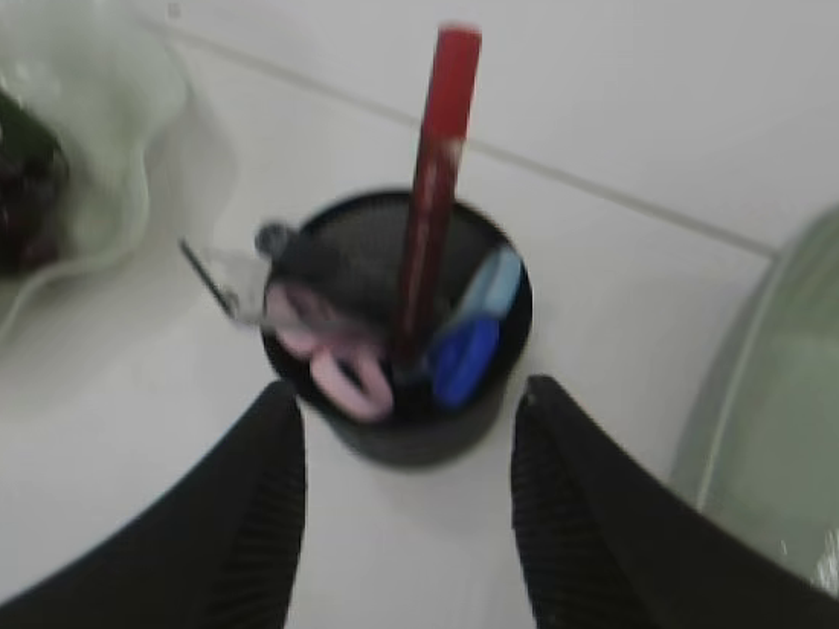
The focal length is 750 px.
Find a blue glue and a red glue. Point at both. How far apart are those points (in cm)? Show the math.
Blue glue: at (466, 339), depth ~ 20.7 cm
Red glue: at (432, 196), depth ~ 19.3 cm
Offset across the image ~ 4.0 cm
Depth offset = 20.7 - 19.3 = 1.4 cm
Distance = sqrt(offset across the image**2 + depth offset**2) = sqrt(4.0**2 + 1.4**2) = 4.2 cm
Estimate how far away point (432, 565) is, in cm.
29.0
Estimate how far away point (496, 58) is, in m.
0.397
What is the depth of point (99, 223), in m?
0.363
